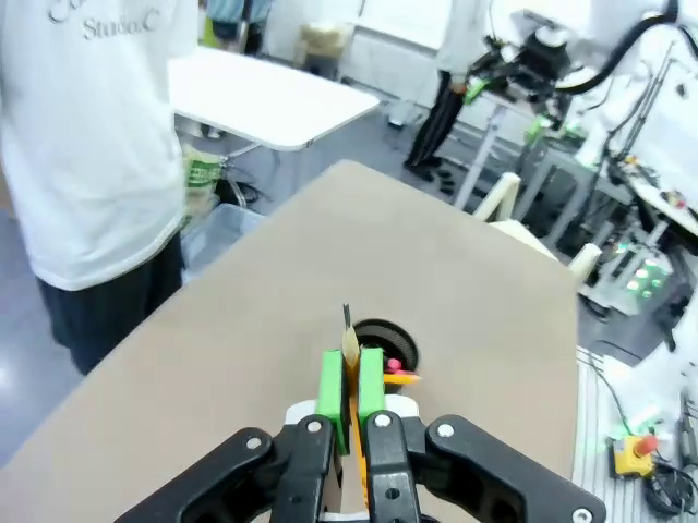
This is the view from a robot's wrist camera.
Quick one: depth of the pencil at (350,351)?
Around 14.7 cm.
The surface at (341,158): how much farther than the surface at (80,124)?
Something like 246.0 cm.
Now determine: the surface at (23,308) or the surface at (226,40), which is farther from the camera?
The surface at (226,40) sits farther back.
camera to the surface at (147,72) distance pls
It's 49.4 cm away.
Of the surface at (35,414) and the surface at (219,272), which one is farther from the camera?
The surface at (35,414).
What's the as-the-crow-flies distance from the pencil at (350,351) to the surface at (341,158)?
Straight line: 287.0 cm.
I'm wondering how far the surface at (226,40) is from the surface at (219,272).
approx 246.5 cm
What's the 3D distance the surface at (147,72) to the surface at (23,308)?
Straight line: 153.7 cm.
